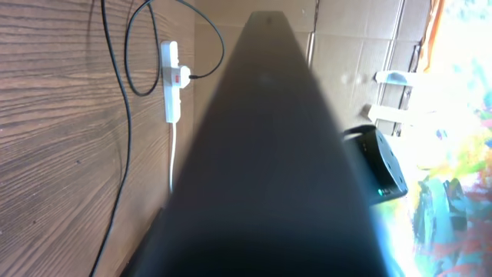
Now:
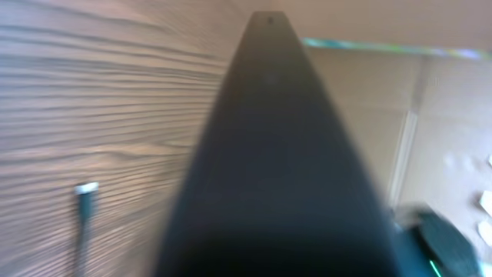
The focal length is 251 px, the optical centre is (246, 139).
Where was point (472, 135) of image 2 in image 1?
[361, 51]
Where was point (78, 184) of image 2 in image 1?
out of view
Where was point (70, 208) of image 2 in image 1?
out of view
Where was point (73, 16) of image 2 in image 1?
out of view
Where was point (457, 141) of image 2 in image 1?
[350, 58]
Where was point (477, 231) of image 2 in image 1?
hidden
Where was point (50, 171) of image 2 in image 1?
out of view
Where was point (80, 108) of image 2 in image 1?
out of view
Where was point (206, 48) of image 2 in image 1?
out of view
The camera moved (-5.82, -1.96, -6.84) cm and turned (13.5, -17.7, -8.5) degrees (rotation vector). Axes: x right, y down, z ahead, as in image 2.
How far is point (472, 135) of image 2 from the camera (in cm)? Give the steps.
In image 1: (361, 51)
Lens distortion: small
With the camera's turn undone = (361, 51) rotated by (-13.5, 17.7, 8.5) degrees = (475, 128)
Disparity in y = 128 - 135 = -7 px, too small to triangulate
Depth ≈ 86.8 cm
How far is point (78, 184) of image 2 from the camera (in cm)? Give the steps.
In image 1: out of view, so can't triangulate
Depth ≈ 19.3 cm
